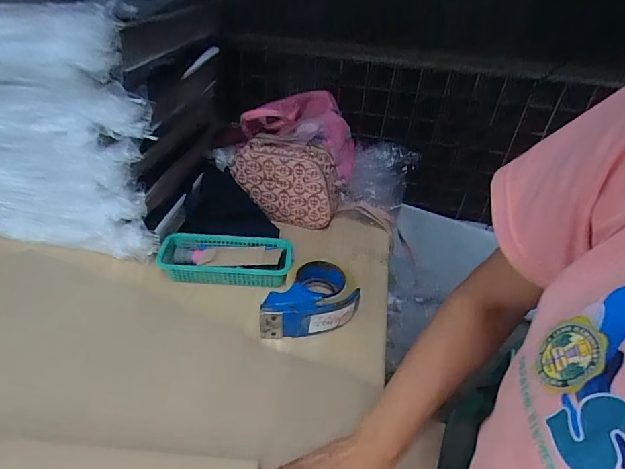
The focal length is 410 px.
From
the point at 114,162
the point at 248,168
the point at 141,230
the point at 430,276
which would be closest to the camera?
the point at 114,162

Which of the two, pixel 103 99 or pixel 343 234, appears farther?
pixel 343 234

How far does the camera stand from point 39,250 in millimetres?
749

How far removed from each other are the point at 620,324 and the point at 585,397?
0.04 m

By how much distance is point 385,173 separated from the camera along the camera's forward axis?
1.02 meters

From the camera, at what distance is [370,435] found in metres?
0.46

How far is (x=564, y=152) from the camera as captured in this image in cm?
29.1

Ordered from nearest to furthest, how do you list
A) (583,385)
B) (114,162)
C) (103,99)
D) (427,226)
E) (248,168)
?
(583,385)
(103,99)
(114,162)
(248,168)
(427,226)

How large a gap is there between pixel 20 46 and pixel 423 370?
0.64 m

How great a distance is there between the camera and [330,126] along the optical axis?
862 mm

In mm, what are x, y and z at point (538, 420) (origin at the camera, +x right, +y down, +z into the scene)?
(115, 95, 217)

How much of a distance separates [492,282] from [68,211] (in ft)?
2.19

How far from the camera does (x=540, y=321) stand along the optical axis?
0.810 feet

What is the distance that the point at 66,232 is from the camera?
28.68 inches

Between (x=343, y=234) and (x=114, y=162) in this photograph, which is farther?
(x=343, y=234)

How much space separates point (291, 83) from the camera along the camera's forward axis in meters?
1.08

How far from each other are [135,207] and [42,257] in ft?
0.78

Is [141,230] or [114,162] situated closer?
[114,162]

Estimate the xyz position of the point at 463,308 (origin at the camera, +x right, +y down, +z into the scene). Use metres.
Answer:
(0.152, 0.075, 0.428)

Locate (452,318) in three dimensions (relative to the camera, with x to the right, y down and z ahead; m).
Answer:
(0.144, 0.087, 0.436)

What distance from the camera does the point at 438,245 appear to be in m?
1.07

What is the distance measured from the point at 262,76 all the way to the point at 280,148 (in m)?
0.35

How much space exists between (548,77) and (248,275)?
2.522 ft
